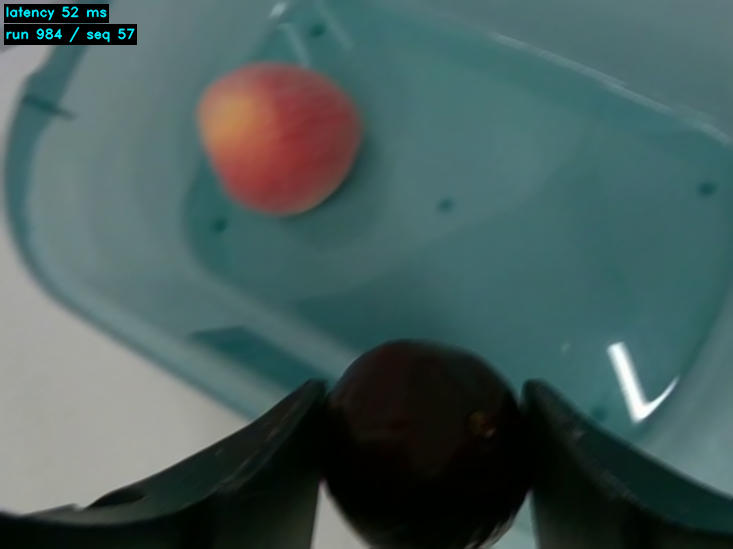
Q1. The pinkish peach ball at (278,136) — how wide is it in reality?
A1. 0.073 m.

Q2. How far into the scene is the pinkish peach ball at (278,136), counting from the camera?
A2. 0.243 m.

